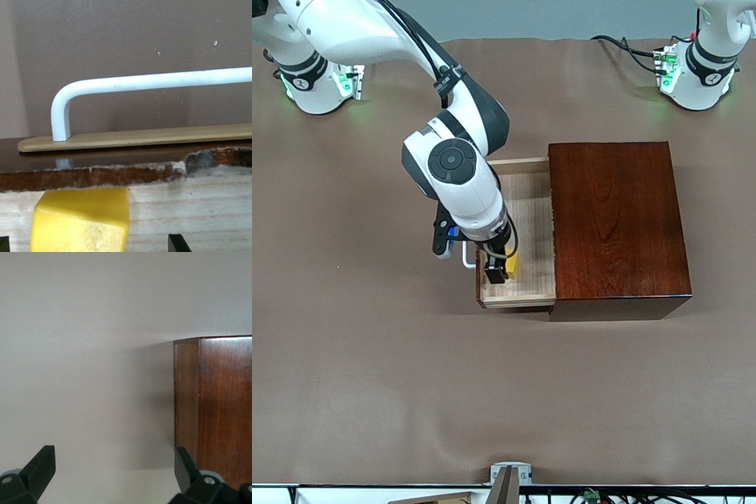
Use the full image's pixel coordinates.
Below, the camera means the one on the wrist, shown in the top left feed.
Please give the horizontal and the vertical move that line up the jaws with the handle at pixel (161, 82).
(1) left 37 millimeters, down 92 millimeters (2) left 37 millimeters, up 92 millimeters (3) right 37 millimeters, up 92 millimeters (4) right 37 millimeters, down 92 millimeters
(3)
Distance of the yellow block at pixel (80, 243) from the gripper fingertips?
(1) 52 millimeters (2) 31 millimeters
(2)
